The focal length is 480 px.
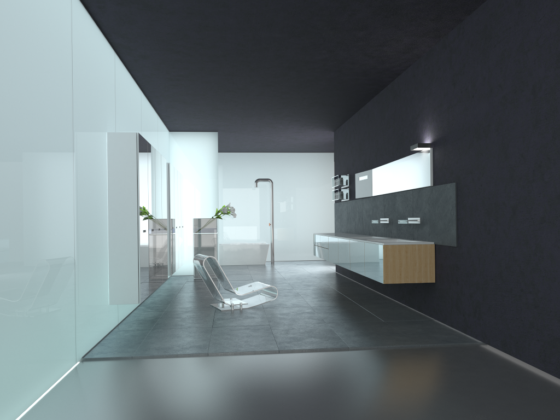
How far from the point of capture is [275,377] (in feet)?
14.5

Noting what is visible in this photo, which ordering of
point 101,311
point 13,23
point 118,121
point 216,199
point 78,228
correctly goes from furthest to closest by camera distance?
1. point 216,199
2. point 118,121
3. point 101,311
4. point 78,228
5. point 13,23

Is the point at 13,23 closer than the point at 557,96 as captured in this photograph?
Yes

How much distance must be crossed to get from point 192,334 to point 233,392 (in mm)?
2151

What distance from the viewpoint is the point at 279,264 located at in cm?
1544

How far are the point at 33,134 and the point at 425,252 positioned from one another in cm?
500

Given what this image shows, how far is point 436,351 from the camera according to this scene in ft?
17.1

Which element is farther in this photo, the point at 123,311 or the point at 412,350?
the point at 123,311

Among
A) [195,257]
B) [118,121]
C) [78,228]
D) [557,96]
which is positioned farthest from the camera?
[195,257]

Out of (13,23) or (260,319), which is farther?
(260,319)

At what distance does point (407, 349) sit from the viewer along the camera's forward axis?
533 centimetres

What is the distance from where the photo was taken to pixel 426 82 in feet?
22.8

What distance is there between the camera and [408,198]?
25.0 ft

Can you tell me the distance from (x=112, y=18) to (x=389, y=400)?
5051 mm

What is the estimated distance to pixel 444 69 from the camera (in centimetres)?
634

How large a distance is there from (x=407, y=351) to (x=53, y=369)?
3.51 m

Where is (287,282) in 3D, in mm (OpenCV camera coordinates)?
(181, 1409, 11042)

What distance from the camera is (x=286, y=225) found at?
1684 centimetres

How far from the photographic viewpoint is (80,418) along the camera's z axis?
3.56 metres

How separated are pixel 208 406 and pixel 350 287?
21.6ft

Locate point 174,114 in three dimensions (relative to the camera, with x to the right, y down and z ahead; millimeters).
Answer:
(-2328, -2344, 10722)

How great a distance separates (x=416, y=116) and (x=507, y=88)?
7.98ft

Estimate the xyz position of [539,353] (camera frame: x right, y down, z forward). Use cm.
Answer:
(239, 122, 447)
